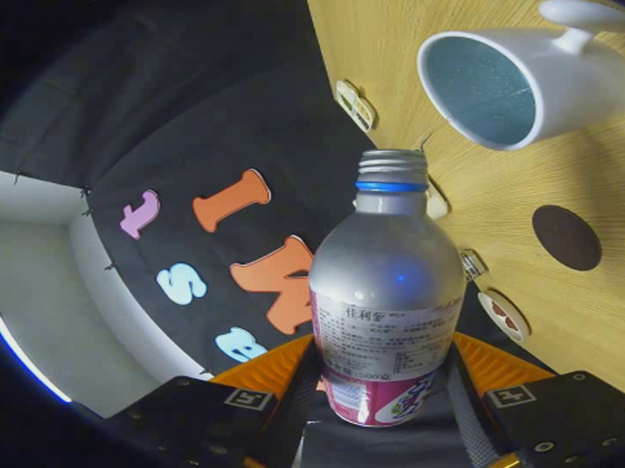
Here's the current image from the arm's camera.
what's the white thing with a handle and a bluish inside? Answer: a mug
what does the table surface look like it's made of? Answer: light wood
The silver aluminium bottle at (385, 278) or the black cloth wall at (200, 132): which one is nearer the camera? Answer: The silver aluminium bottle
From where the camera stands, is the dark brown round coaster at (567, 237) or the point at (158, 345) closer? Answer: The dark brown round coaster at (567, 237)
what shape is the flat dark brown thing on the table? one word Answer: round
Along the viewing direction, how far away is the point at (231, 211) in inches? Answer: 34.7 inches
